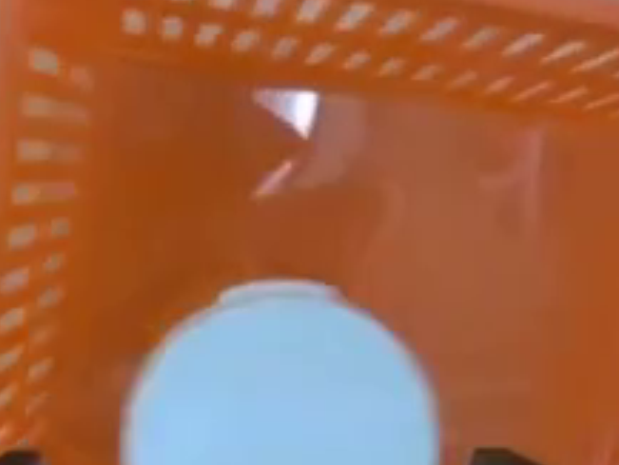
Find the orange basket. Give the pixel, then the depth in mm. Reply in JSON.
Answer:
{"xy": [452, 292], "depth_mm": 203}

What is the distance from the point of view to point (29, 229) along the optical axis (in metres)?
0.154

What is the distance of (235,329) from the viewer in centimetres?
13.3

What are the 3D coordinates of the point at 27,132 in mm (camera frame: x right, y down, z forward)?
(-45, -16, 145)

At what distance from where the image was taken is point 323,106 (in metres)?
0.195

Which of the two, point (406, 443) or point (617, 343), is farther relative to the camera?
point (617, 343)

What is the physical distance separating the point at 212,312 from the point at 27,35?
0.161 feet

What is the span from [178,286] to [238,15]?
0.194 feet

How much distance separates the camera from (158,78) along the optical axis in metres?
0.187

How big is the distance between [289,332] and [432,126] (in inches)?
3.13

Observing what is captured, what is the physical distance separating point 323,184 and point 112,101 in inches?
1.82

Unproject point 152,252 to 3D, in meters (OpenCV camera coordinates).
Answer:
(-0.033, 0.004, 0.190)

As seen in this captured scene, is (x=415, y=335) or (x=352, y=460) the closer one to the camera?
(x=352, y=460)

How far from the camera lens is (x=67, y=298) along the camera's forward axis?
18.5 centimetres

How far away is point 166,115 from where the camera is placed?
0.618ft

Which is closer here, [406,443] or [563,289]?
[406,443]

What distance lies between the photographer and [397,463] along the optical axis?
139 millimetres

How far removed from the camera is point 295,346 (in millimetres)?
134
